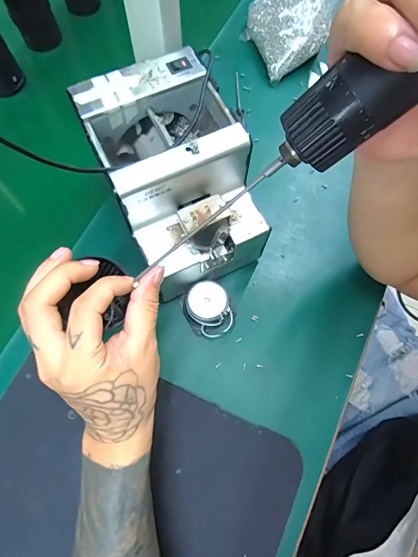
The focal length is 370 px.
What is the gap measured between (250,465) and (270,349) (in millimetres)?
116

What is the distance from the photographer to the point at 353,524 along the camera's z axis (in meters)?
0.350

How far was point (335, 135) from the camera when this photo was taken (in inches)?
6.15

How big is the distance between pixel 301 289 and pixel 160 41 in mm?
294

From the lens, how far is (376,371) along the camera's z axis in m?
0.521

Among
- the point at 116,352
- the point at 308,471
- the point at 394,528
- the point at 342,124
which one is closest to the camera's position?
the point at 342,124

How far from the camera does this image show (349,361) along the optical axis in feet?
1.310

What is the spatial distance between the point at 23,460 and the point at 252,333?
26.6 centimetres

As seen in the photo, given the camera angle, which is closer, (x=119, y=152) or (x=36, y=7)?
(x=119, y=152)

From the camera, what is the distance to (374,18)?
0.128 metres

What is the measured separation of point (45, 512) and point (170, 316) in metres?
0.223

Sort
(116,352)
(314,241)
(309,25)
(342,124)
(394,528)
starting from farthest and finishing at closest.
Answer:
(309,25)
(314,241)
(394,528)
(116,352)
(342,124)

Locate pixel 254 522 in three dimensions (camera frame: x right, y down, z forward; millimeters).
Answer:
(43, 227, 346)

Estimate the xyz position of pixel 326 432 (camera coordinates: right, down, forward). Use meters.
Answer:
(0.118, 0.155, 0.375)

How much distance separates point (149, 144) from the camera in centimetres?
35.6

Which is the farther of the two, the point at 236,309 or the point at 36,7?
the point at 36,7

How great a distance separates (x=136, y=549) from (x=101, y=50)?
704mm

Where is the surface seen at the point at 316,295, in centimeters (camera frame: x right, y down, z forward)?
(12.3, 1.9, 42.7)

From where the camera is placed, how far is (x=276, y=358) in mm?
400

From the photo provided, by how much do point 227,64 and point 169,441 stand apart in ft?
1.682

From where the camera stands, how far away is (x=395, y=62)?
132 mm

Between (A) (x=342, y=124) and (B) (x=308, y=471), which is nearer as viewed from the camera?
(A) (x=342, y=124)

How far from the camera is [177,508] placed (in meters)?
0.344
